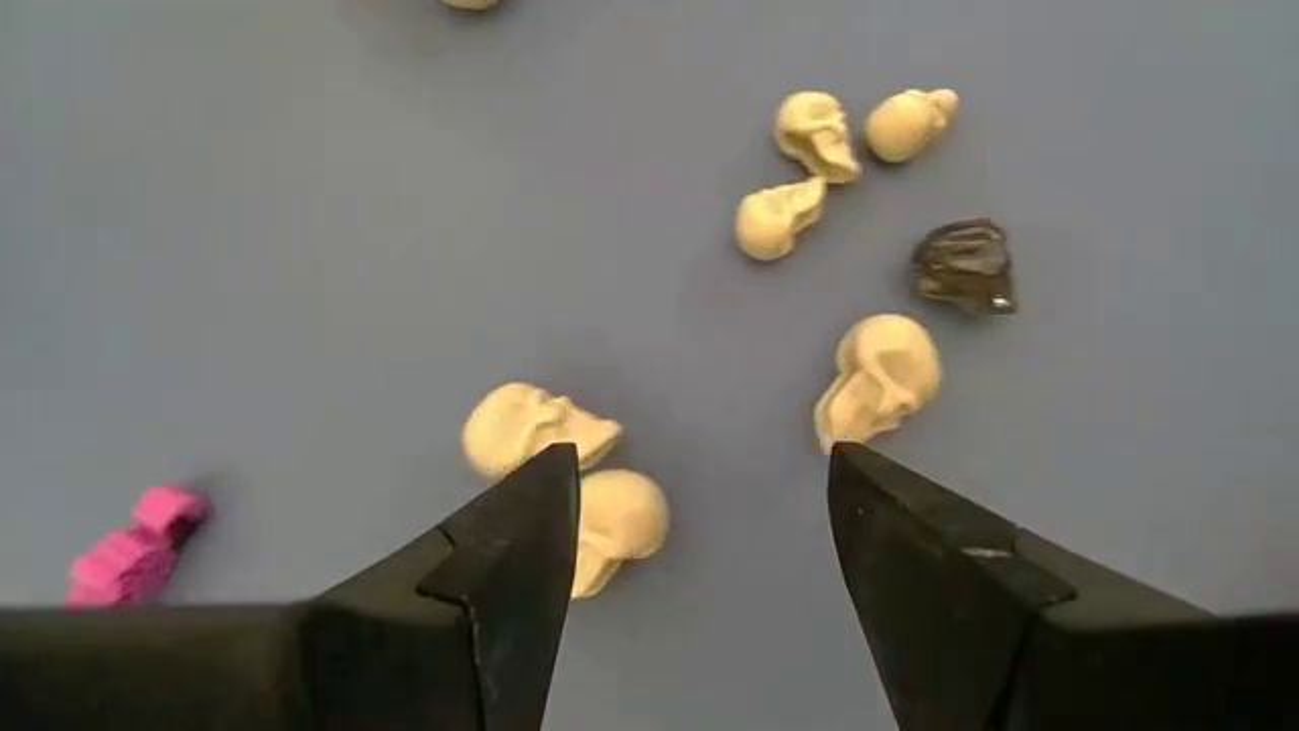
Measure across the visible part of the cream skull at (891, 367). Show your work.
Physical span ≈ 2.9 cm
Endpoints: (815, 406), (934, 346)
Apparent span = √((934 - 815)² + (406 - 346)²) = 133 px
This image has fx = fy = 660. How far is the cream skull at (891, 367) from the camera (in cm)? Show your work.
Depth = focal length · physical span / apparent span = 660 · 2.9 / 133 = 14.4 cm
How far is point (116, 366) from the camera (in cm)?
17.7
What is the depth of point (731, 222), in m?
0.166
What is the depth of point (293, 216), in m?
0.179
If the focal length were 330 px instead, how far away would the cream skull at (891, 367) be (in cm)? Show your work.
Depth = focal length · physical span / apparent span = 330 · 2.9 / 133 = 7.2 cm
